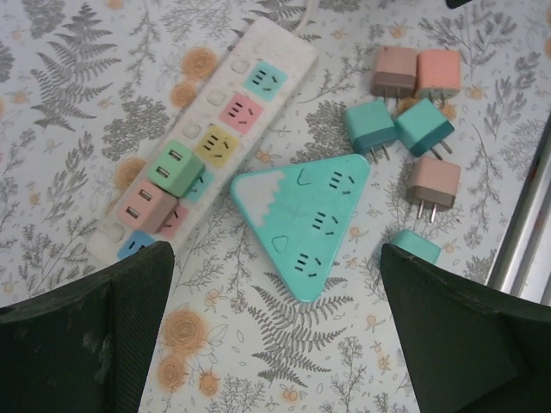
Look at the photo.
[request] As the camera sees it, are both 'the gripper isn't right of the power strip' and 'the power strip isn't left of the gripper' true?
[reply] no
[request] From the camera's perspective, should a hand pushing the pink plug at <144, 206> sideways toward the gripper start on its right or left side?
[reply] left
[request] Suppose the picture is rotated 270 degrees counterclockwise. Is the green plug at <175, 168> then in the top or bottom half?
[reply] top
